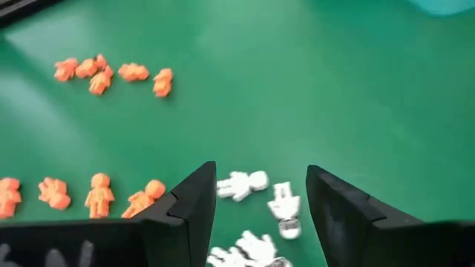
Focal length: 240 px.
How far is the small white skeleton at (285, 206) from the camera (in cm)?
15.0
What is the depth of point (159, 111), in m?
0.236
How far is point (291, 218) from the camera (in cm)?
14.8
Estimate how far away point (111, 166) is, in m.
0.214
